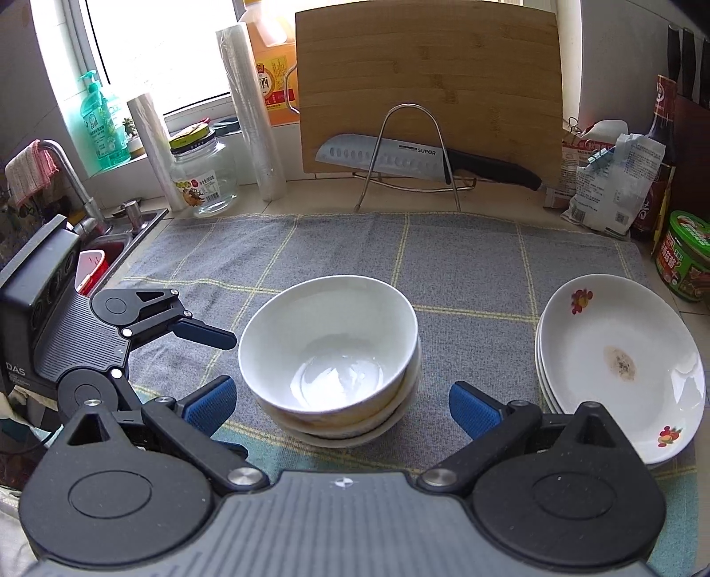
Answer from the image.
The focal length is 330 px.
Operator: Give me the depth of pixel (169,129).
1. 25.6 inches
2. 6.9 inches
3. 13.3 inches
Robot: 1
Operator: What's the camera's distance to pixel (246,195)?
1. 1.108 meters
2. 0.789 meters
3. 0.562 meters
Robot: 3
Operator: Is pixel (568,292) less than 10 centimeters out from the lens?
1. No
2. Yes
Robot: 1
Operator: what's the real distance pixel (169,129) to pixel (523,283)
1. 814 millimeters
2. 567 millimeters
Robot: 1
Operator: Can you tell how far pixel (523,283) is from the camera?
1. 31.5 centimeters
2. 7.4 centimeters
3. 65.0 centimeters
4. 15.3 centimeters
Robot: 1
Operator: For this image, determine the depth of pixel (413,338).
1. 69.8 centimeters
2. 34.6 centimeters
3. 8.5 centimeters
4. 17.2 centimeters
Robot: 4
